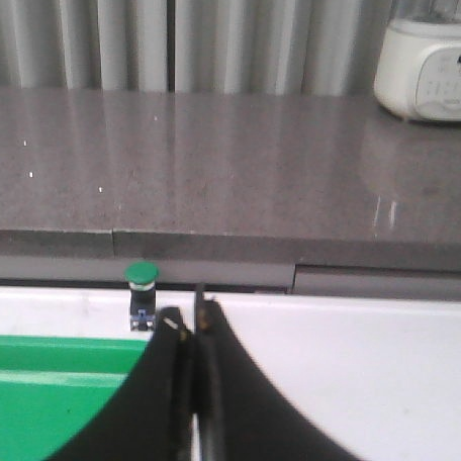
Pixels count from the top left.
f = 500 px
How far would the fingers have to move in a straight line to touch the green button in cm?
44.9 centimeters
